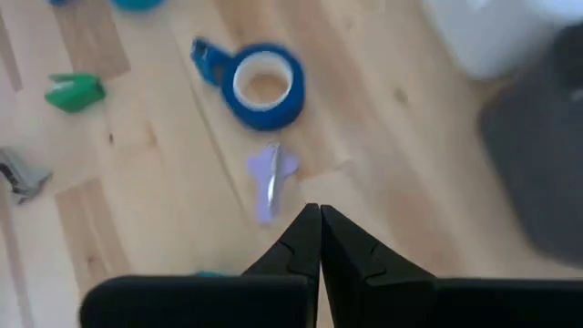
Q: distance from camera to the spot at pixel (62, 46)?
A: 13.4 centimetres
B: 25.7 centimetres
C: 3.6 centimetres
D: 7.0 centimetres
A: B
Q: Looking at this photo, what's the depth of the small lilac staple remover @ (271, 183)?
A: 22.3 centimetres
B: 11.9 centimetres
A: A
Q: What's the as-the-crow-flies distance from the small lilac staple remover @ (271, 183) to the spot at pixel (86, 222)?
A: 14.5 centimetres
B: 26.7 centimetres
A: A
